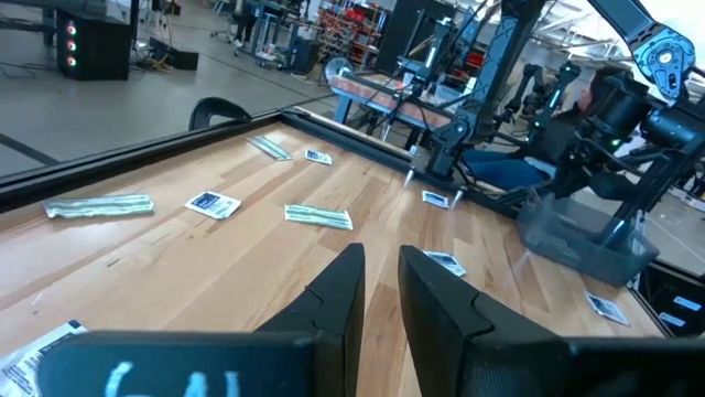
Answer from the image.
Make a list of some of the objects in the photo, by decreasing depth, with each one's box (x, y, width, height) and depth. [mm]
black computer case: [56, 10, 75, 71], 3170 mm
white blue packet: [422, 191, 26, 19], 688 mm
white blue packet: [304, 149, 29, 16], 681 mm
black chair: [188, 97, 64, 34], 643 mm
clear plastic bin: [517, 191, 143, 96], 589 mm
white blue packet: [585, 292, 45, 34], 525 mm
white blue packet: [185, 191, 56, 28], 422 mm

